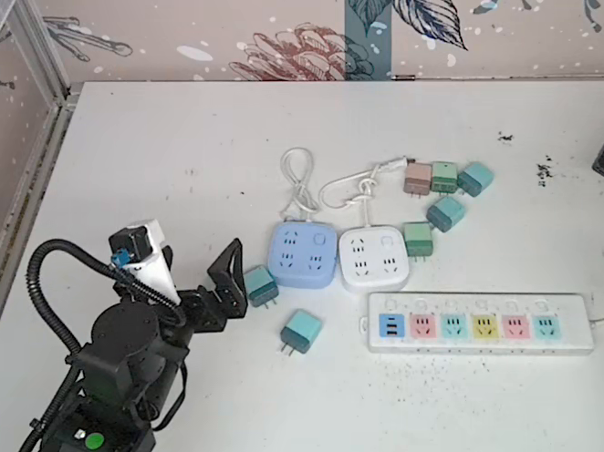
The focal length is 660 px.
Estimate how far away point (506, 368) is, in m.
0.89
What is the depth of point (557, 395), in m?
0.89
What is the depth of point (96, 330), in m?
0.58
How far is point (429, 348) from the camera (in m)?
0.89
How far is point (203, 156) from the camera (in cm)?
112.9
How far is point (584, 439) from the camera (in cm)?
83.8
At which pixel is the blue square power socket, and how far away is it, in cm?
(303, 254), 97.0 cm
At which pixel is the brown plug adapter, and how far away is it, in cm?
(418, 176), 107.3 cm
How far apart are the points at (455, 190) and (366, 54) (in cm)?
32.7
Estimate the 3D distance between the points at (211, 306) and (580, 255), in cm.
58.3
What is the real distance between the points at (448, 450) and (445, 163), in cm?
43.9
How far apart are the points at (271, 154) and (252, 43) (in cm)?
22.3
